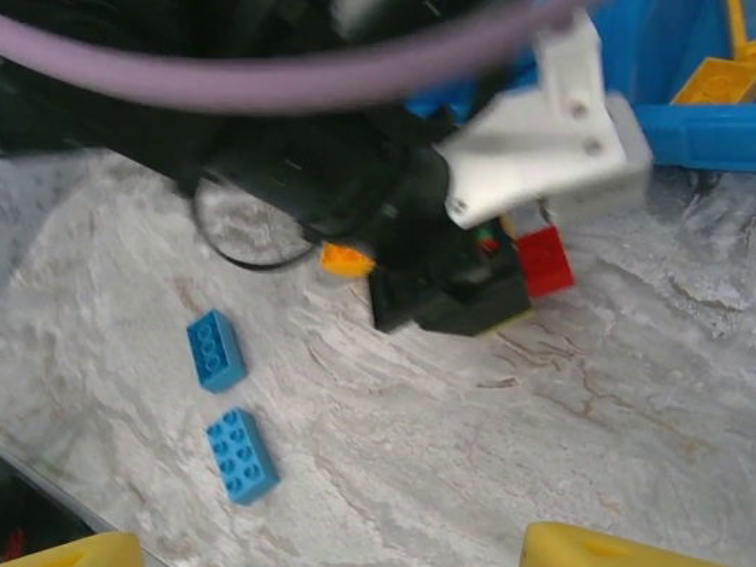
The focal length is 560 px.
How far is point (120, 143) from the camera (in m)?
0.166
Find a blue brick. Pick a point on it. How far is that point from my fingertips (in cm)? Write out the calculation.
Where the fingertips would meet: at (331, 553), depth ≈ 9.3 cm
Blue brick: at (248, 473), depth ≈ 37.9 cm
Forward = object depth − fingertip depth = 37.9 − 9.3 = 28.6 cm
Right of the fingertips ≈ -5.3 cm
Down from the fingertips ≈ 5.4 cm
Total distance = √(forward² + right² + down²) = √(28.6² + (-5.3)² + 5.4²) = 29.6 cm
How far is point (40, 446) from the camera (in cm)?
53.6
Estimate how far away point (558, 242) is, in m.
0.303
